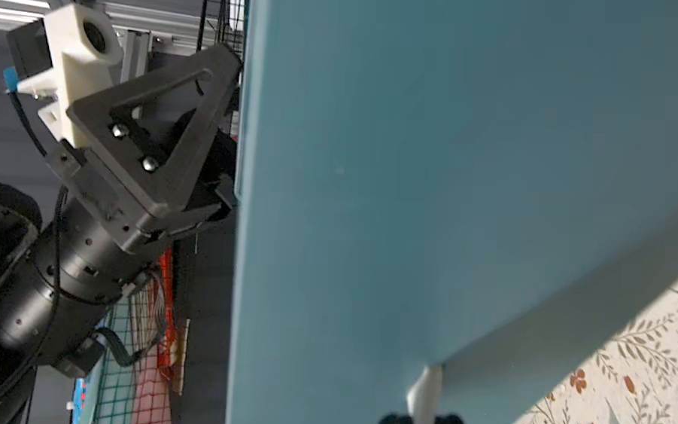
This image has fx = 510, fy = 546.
Q1. What's the z-distance of the point at (62, 116) from the camera in cm? Roughly is fine. Just the number.
A1. 31

Q2. What's the camera depth reading for the point at (102, 203) in cm? Roughly is fine. Just the number.
A2. 27

Q3. Who is nearer to the camera, the point at (304, 296) or the point at (165, 53)?
A3. point at (304, 296)

